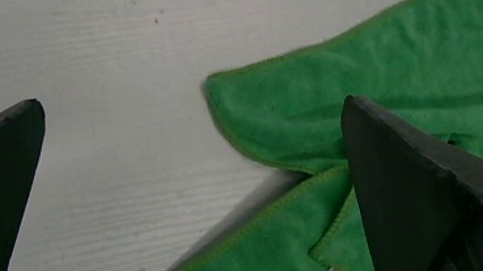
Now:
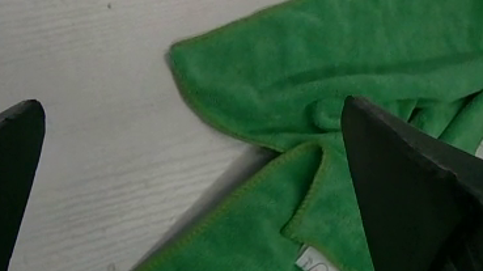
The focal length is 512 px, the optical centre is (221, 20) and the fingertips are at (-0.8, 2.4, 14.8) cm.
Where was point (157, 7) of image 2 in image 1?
[201, 26]
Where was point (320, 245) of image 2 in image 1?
[347, 270]
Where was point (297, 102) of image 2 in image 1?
[330, 131]
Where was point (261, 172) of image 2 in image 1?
[292, 191]
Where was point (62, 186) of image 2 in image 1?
[101, 189]
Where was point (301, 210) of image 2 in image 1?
[330, 233]
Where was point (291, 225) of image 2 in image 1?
[319, 247]
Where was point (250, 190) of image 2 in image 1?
[280, 208]
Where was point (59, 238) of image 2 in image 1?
[94, 239]
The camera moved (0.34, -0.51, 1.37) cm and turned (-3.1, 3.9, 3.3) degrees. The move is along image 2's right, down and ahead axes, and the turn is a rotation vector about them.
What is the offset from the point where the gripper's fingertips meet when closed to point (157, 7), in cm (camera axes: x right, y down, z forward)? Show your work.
Same point in image 1: (201, 26)
Lens distortion: small
Without the rotation = (201, 26) rotated by (3.1, -3.9, -3.3) degrees = (166, 0)
Shift in x = 166 - 157 = 9 px, too small to triangulate
Estimated depth ≈ 30.5 cm
Right of the camera = (x - centre x) · depth / focal length = (157 - 221) · 30.5 / 512 = -3.8 cm
Down from the camera = (y - centre y) · depth / focal length = (7 - 20) · 30.5 / 512 = -0.8 cm
Offset = (right, down, depth) - fingertips = (-3.8, -0.8, 30.5) - (-0.8, 2.4, 14.8) = (-3.0, -3.2, 15.7) cm
If I closed now, would that point be between the fingertips? no
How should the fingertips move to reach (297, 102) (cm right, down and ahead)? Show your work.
Same point in image 1: (330, 131)
Lens distortion: small
Without the rotation = (330, 131) rotated by (3.1, -3.9, -3.3) degrees = (298, 96)
Shift in y = 96 - 102 = -6 px, too small to triangulate
Estimated depth ≈ 32.3 cm
Right of the camera = (x - centre x) · depth / focal length = (297 - 221) · 32.3 / 512 = 4.8 cm
Down from the camera = (y - centre y) · depth / focal length = (102 - 20) · 32.3 / 512 = 5.2 cm
Offset = (right, down, depth) - fingertips = (4.8, 5.2, 32.3) - (-0.8, 2.4, 14.8) = (5.6, 2.8, 17.5) cm
If I closed now, would that point be between the fingertips? no
